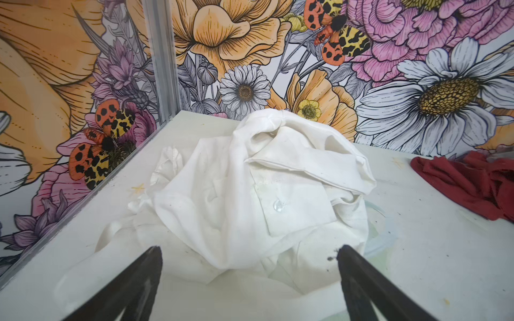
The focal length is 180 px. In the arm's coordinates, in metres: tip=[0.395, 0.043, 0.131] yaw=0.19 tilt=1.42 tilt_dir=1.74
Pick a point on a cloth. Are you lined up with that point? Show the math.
Cloth: pixel (252, 222)
Spot straight below the gripper: below the image
Gap right in the image ≈ 0.006 m
Gap up in the image ≈ 0.044 m
Image right, in the arm's axes = (cos(yaw), sin(yaw)) = (cos(0.19), sin(0.19)) = (0.982, 0.189)
Image up, in the arm's axes = (-sin(yaw), cos(yaw)) = (-0.189, 0.982)
Move = gap right * image right + gap up * image up = 0.006 * (0.982, 0.189) + 0.044 * (-0.189, 0.982) = (-0.002, 0.044) m
Target = tip + move = (0.395, 0.043) + (-0.002, 0.044) = (0.393, 0.087) m
Length of the move = sqrt((-0.002)^2 + 0.044^2) = 0.044 m
Lined up (within 0.02 m)? 0.044 >= 0.02, so no
